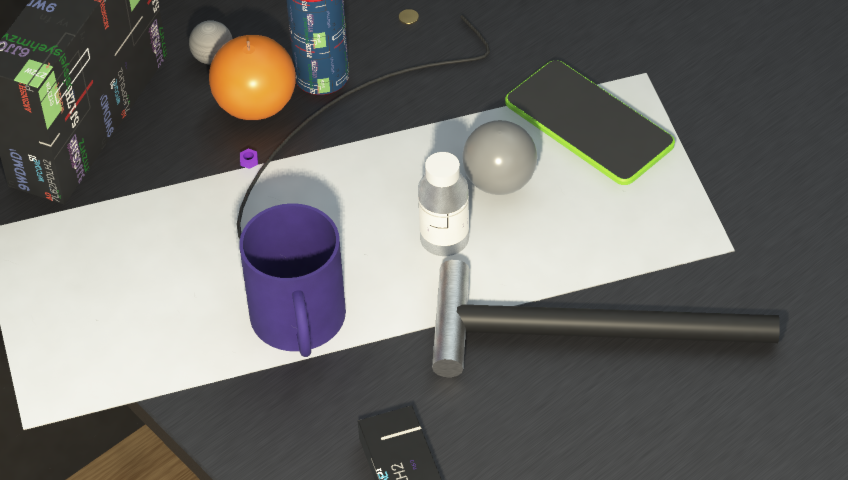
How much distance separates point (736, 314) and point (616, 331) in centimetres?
10.6

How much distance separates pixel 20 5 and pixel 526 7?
0.536 metres

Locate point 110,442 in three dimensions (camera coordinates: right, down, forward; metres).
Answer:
(-0.412, 0.266, 2.956)

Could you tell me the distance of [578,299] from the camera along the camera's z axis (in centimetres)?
200.4

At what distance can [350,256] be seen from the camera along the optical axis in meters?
2.041

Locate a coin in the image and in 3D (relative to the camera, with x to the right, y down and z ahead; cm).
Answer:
(408,16), at (-1.5, -22.2, 223.3)

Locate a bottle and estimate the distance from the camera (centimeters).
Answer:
(443, 206), 198.4 centimeters

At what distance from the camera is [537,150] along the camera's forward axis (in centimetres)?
211.6

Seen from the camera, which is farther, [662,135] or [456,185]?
[662,135]

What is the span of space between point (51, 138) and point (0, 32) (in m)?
0.370

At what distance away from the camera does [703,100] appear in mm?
2153

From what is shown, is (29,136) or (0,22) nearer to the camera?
(29,136)

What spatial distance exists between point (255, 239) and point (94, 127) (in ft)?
0.787

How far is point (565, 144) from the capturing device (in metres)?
2.113

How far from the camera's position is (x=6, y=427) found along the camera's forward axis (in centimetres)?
277.7

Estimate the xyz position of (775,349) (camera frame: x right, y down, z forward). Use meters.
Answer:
(0.307, 0.096, 1.963)

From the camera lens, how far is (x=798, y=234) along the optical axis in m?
2.044

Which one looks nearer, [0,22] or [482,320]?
[482,320]

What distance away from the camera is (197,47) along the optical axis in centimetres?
217.3
